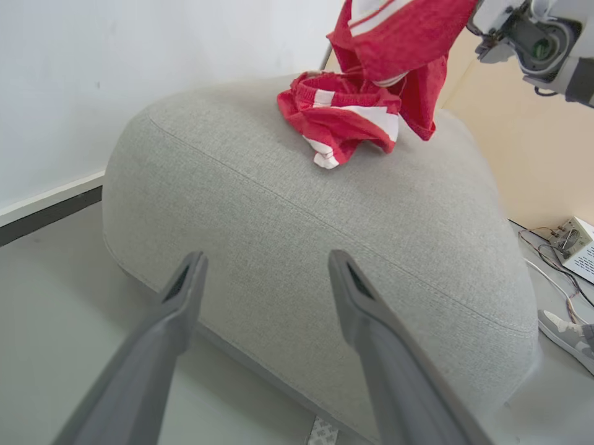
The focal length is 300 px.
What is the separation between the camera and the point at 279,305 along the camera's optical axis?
1.079ft

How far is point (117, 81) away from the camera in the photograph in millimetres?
529

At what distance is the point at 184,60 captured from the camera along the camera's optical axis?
66.1cm

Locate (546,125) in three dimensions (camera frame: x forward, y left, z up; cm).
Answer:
(121.9, -92.7, 36.4)

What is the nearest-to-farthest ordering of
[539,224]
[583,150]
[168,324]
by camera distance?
[168,324] → [583,150] → [539,224]

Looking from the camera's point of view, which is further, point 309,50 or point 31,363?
point 309,50

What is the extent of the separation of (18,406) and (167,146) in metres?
0.379

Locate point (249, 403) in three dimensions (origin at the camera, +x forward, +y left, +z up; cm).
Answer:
(44.8, 7.3, -28.0)

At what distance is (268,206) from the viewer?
31.4 cm

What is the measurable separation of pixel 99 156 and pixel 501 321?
697 mm

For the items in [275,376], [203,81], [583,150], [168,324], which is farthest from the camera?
[583,150]

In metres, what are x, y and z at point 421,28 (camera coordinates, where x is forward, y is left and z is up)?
(0.308, -0.119, 0.187)

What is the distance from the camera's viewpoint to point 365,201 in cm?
33.4

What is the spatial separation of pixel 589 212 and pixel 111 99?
170.2cm

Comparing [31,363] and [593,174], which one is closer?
[31,363]

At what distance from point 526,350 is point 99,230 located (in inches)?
27.15

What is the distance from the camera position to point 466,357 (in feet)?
0.985

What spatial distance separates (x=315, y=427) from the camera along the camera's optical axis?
0.461 metres

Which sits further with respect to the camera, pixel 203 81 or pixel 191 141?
pixel 203 81

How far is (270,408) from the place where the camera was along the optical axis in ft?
1.488

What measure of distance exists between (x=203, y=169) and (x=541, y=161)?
56.37 inches

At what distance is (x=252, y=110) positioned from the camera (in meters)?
0.392

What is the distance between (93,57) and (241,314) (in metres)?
0.482
